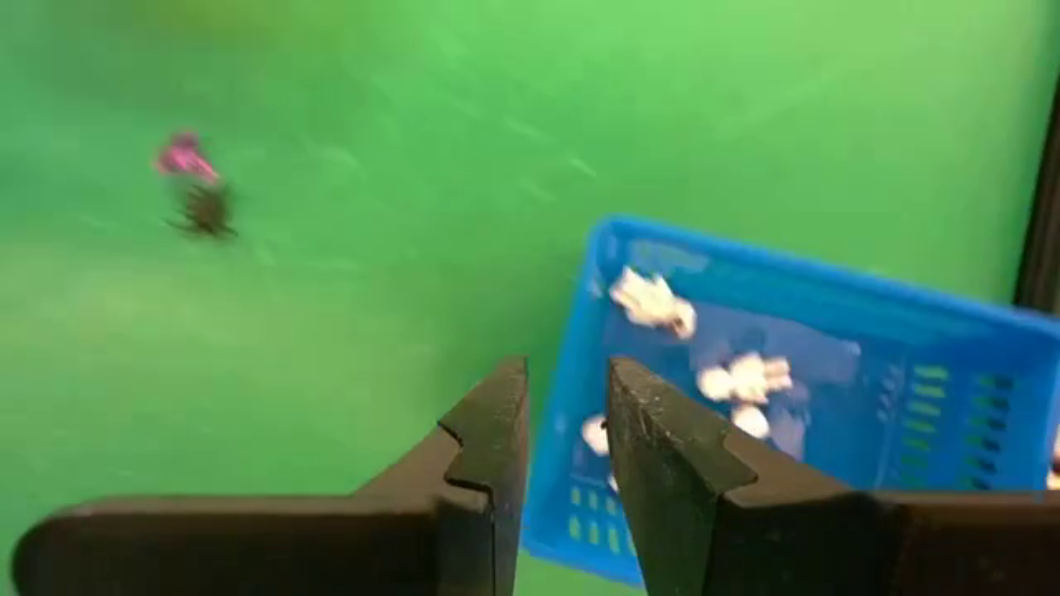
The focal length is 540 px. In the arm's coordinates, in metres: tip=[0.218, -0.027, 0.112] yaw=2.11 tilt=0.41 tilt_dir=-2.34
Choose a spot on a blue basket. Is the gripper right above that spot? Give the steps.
Blue basket: pixel (918, 408)
Going straight down, the gripper lands at: (582, 360)
Gap right in the image: about 0.130 m
Gap up in the image: about -0.021 m
Image right, in the arm's axes = (cos(yaw), sin(yaw)) = (cos(2.11), sin(2.11)) = (-0.513, 0.858)
Image up, in the arm's axes = (-sin(yaw), cos(yaw)) = (-0.858, -0.513)
Move = gap right * image right + gap up * image up = 0.130 * (-0.513, 0.858) + (-0.021) * (-0.858, -0.513) = (-0.049, 0.122) m
New position = tip + move = (0.218, -0.027) + (-0.049, 0.122) = (0.169, 0.095) m
Length of the move = sqrt((-0.049)^2 + 0.122^2) = 0.131 m
Lined up (within 0.02 m)? 0.131 >= 0.02, so no
